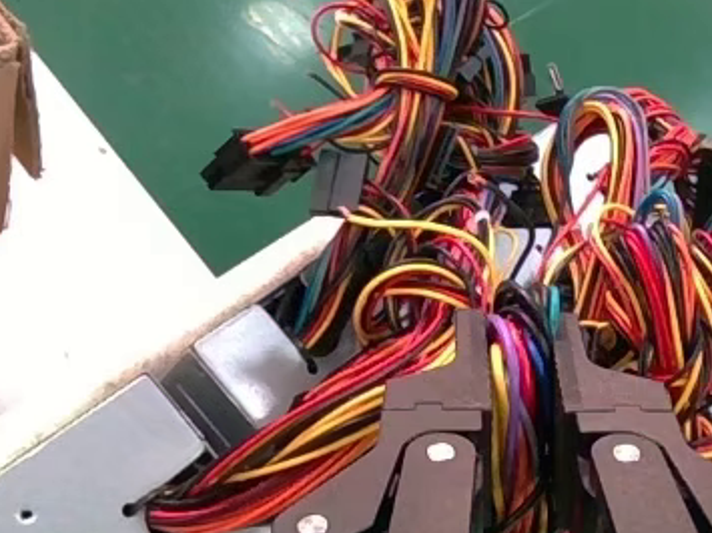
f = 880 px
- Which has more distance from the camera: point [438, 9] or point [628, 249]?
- Point [438, 9] is further away.
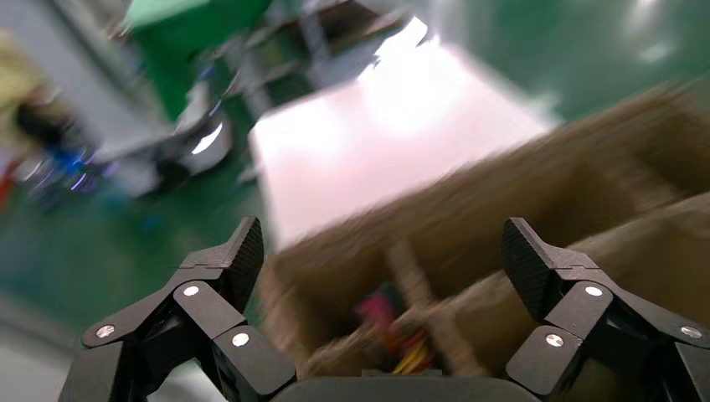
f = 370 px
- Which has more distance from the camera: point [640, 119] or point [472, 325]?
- Point [640, 119] is further away.
